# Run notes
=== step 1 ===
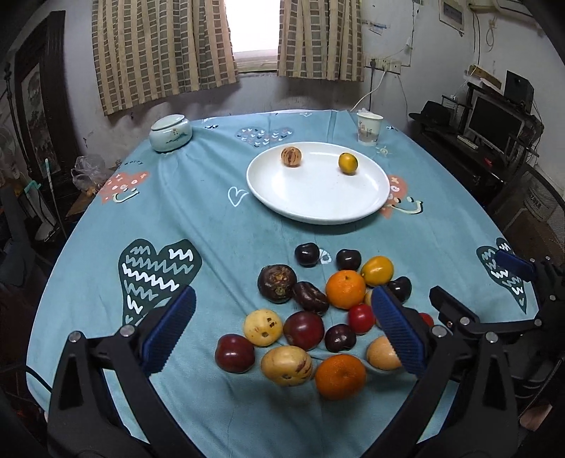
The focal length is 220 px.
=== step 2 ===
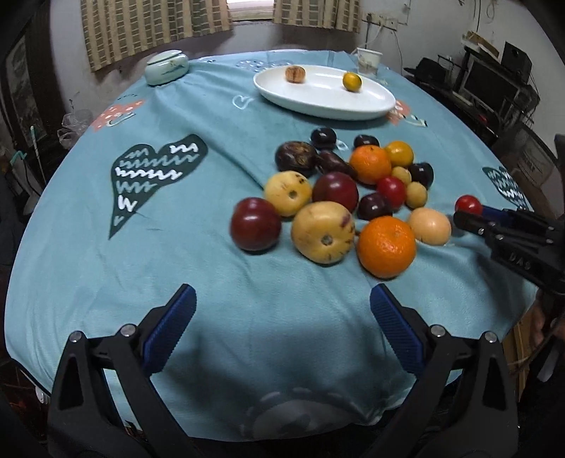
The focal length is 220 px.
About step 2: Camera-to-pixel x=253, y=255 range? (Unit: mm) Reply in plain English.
Maybe 165mm.
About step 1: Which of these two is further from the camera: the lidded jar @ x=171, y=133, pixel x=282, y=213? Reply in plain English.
My answer is the lidded jar @ x=171, y=133.
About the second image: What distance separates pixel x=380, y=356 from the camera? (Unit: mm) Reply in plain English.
Close to 111mm.
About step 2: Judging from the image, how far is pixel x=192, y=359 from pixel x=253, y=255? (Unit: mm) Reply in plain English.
It comes to 91mm.
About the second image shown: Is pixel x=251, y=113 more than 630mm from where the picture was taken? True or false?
false
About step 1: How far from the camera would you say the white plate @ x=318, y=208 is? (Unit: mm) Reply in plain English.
Estimated at 343mm.
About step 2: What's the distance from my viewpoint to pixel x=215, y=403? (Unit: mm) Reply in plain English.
Around 93mm.
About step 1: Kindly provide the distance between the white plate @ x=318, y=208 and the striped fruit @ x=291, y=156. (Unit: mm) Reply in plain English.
Somewhere around 135mm.
